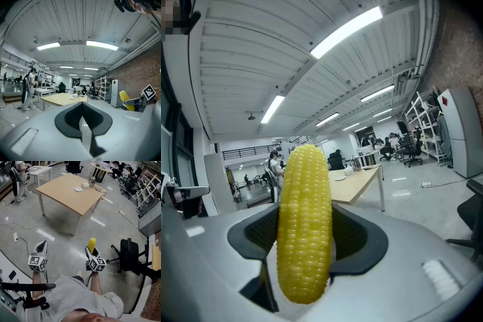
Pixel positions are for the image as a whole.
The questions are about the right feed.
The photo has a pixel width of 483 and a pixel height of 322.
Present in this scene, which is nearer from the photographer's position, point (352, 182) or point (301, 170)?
point (301, 170)

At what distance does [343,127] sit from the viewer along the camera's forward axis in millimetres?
5161

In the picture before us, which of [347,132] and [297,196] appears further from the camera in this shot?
[347,132]

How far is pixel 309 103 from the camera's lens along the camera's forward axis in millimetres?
2831

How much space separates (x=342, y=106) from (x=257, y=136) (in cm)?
387.0

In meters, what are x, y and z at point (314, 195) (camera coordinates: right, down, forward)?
(-0.006, 0.029, 0.079)

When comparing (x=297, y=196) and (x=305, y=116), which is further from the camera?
(x=305, y=116)

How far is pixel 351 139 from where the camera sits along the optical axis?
5078 mm

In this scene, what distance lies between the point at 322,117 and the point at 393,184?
375.3 centimetres

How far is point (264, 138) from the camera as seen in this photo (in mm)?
3624

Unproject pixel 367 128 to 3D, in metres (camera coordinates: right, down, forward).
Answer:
(2.758, -1.892, 5.354)

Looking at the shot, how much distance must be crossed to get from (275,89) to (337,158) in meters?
2.895

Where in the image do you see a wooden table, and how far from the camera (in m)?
(356,183), 0.928 m

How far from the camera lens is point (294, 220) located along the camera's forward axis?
0.070 m

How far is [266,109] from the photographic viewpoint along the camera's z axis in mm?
2247

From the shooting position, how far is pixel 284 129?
13.912 feet

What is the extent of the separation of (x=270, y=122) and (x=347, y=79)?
2.966 meters

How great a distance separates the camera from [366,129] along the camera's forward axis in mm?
5394
